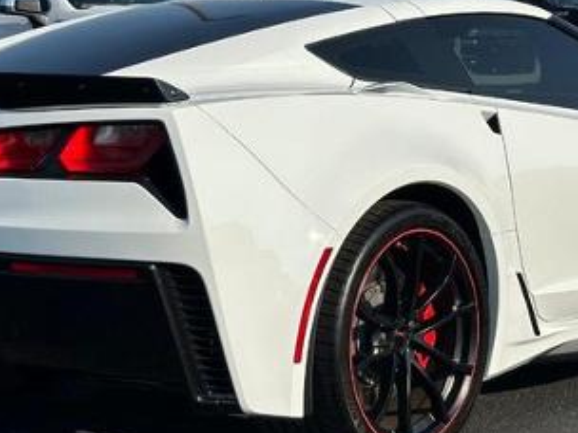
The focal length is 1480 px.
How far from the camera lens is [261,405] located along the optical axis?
3.68 m

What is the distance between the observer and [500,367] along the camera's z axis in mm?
4385

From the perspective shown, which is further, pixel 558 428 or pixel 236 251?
pixel 558 428

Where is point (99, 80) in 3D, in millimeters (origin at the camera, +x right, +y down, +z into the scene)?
(-470, -338, 3686)

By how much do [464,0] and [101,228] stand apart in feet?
5.83

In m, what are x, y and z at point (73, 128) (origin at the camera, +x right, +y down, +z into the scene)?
(-0.54, -0.22, 3.70)

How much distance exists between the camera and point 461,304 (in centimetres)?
420

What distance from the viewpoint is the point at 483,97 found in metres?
4.49

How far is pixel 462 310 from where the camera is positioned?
13.8 ft

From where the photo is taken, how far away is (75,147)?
12.1ft

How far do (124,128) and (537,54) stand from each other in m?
1.80

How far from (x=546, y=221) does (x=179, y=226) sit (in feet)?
4.59

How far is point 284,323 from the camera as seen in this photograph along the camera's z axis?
145 inches

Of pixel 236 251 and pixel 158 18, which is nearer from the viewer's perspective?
pixel 236 251

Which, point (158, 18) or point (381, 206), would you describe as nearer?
point (381, 206)

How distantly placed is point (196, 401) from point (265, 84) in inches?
35.8

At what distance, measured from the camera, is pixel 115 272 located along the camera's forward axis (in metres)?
3.61

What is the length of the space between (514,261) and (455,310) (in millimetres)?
299

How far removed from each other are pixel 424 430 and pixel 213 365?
31.2 inches

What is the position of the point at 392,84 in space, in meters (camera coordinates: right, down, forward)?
(0.30, -0.38, 4.31)

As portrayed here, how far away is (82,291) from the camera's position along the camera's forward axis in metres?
3.64
